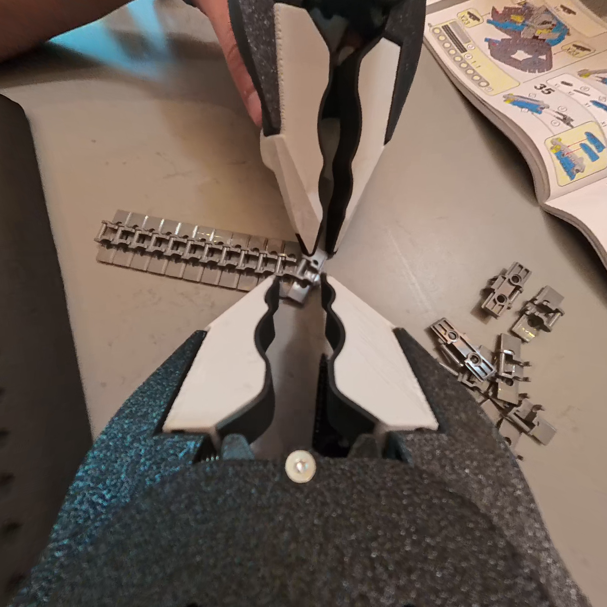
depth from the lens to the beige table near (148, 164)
approximately 18.7 centimetres

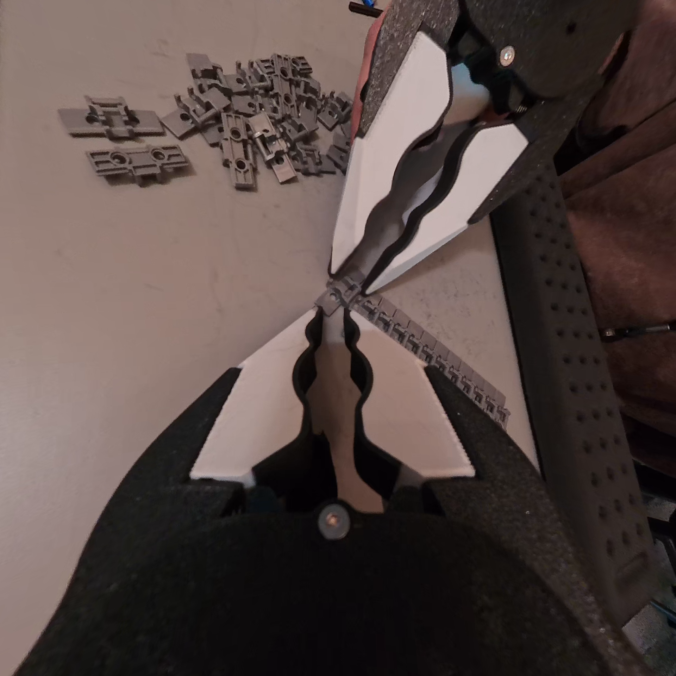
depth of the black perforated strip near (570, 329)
approximately 23.3 centimetres

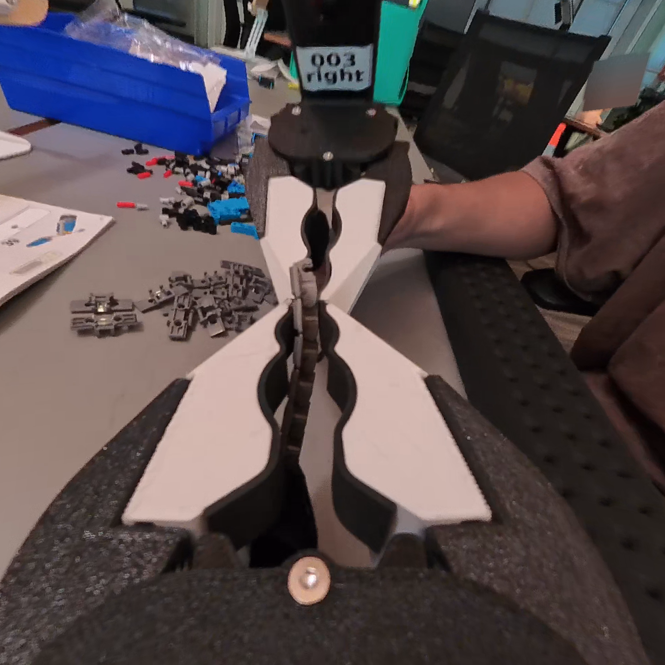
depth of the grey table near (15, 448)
approximately 17.0 centimetres

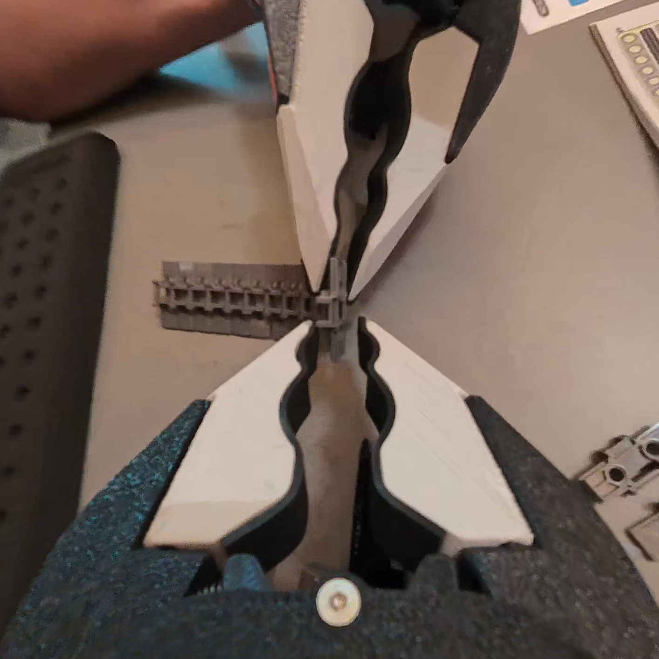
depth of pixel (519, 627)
approximately 4.4 centimetres

